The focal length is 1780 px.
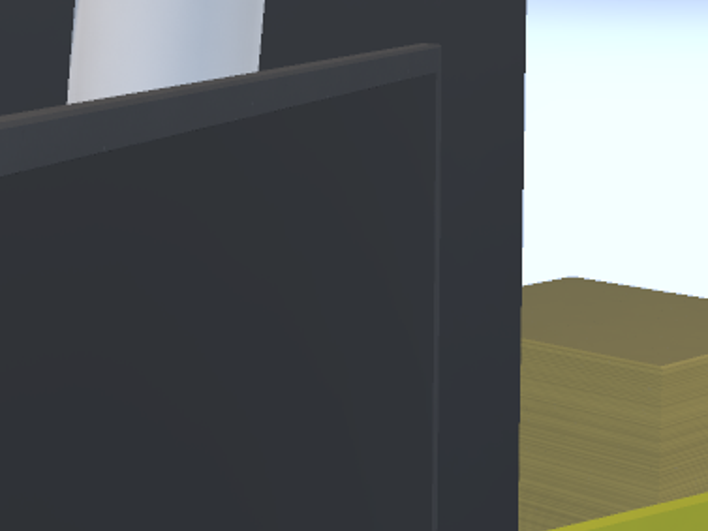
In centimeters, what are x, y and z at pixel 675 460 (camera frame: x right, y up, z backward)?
(34.9, -21.2, -194.8)

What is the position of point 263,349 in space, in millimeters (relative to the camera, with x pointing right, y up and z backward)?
(-22, -20, -431)

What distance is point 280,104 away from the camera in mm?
435

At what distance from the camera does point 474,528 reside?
1323 mm

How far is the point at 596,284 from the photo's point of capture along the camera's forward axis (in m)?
2.39

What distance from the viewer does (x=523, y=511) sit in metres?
2.08

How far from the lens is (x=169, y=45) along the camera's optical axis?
61.9 centimetres

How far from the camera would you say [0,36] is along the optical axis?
3.223ft

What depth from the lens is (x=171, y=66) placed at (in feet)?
2.04

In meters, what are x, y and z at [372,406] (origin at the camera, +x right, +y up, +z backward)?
(0.006, -0.041, -0.526)

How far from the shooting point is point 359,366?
511 millimetres

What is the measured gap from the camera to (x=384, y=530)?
21.47 inches
